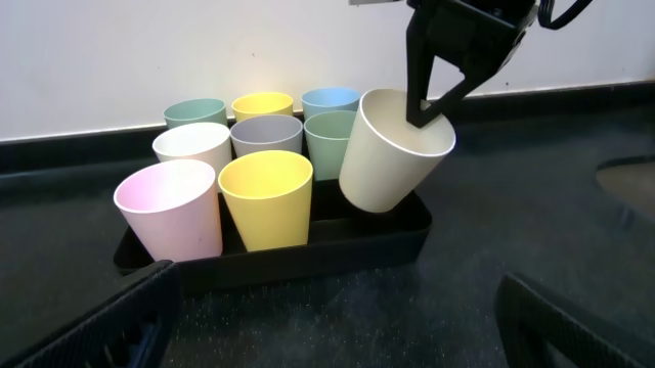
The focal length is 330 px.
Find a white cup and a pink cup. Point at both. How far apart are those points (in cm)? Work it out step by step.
White cup: pixel (391, 152), depth ≈ 22.4 cm
Pink cup: pixel (172, 209), depth ≈ 23.1 cm
Offset across the image ≈ 15.6 cm
Depth offset = 23.1 - 22.4 = 0.7 cm
Distance = √(offset across the image² + depth offset²) = √(15.6² + 0.7²) = 15.6 cm
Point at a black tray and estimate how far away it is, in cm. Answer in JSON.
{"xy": [308, 260], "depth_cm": 26.7}
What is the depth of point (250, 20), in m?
0.41
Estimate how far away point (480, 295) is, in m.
0.26
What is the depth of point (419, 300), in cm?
26.1
